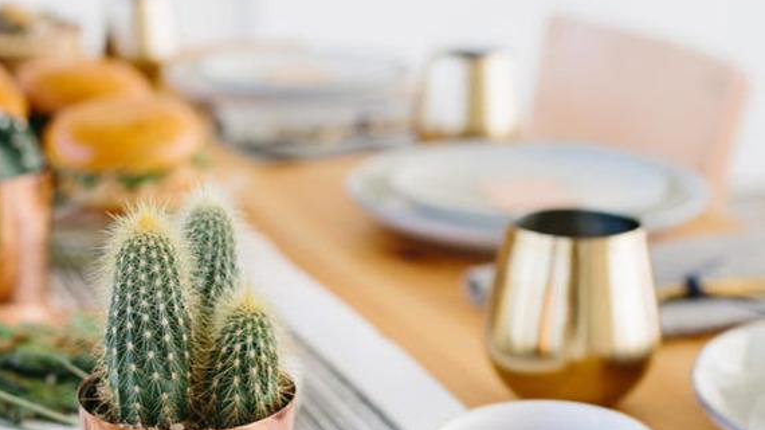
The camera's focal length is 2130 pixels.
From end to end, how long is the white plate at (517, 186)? About 253 millimeters.
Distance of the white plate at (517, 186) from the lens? The depth is 1512 millimeters.
